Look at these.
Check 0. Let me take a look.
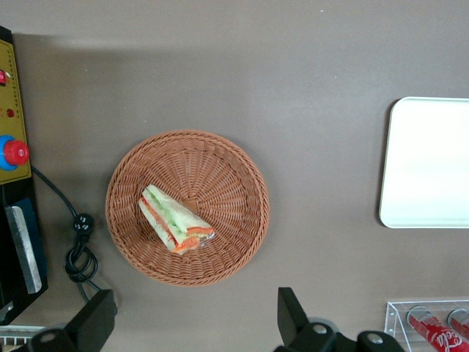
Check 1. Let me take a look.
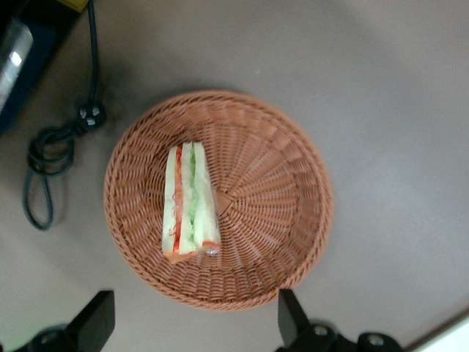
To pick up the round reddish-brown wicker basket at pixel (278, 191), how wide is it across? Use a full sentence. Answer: The estimated width of the round reddish-brown wicker basket at pixel (278, 191) is 290 millimetres.
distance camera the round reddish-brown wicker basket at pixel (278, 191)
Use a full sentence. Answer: The round reddish-brown wicker basket at pixel (278, 191) lies at roughly 388 millimetres from the camera.
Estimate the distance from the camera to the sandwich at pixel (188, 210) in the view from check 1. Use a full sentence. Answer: The estimated depth of the sandwich at pixel (188, 210) in the view from check 1 from the camera is 318 millimetres.
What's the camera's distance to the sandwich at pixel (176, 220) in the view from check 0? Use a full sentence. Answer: From where the picture was taken, the sandwich at pixel (176, 220) in the view from check 0 is about 470 millimetres away.
